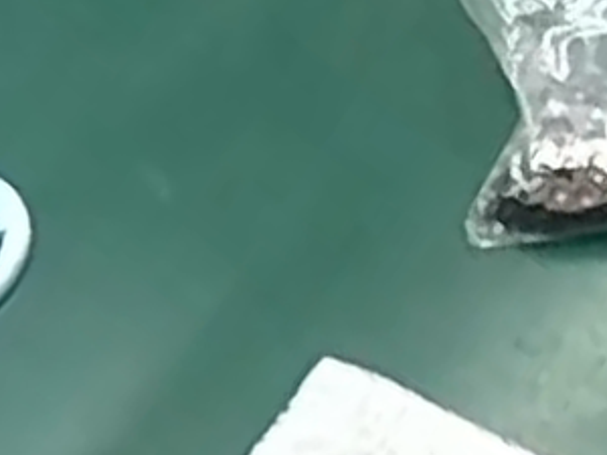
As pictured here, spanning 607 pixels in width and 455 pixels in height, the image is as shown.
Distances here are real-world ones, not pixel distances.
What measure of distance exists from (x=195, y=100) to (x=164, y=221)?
3.12 inches

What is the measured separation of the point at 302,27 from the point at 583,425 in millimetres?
250

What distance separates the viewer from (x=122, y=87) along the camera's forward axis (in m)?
0.574

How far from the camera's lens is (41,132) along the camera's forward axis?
54.9 cm

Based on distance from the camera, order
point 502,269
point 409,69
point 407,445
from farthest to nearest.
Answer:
point 409,69
point 502,269
point 407,445

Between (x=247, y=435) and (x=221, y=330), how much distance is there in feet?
0.141

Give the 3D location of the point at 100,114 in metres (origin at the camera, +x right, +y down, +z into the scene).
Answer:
(-0.081, -0.045, 0.559)

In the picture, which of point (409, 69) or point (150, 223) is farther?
point (409, 69)

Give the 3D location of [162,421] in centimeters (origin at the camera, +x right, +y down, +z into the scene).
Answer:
(-4.3, 5.9, 43.6)

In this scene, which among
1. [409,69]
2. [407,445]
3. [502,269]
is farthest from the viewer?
[409,69]

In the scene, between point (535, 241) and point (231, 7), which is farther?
point (231, 7)

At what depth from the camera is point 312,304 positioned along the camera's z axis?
0.463m

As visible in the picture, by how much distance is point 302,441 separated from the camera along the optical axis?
0.406 metres

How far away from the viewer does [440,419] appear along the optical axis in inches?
15.97

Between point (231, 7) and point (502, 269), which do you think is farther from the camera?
point (231, 7)

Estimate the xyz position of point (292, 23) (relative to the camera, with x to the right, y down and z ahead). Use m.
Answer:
(-0.005, -0.088, 0.599)

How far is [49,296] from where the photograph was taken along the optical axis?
477mm

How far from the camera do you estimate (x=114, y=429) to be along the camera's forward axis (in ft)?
1.423

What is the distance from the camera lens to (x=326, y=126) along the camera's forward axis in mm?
543

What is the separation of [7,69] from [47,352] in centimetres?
17.5

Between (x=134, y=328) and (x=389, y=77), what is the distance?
16.2 cm

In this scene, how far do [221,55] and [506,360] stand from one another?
0.216 metres

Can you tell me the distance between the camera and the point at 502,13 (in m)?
0.518
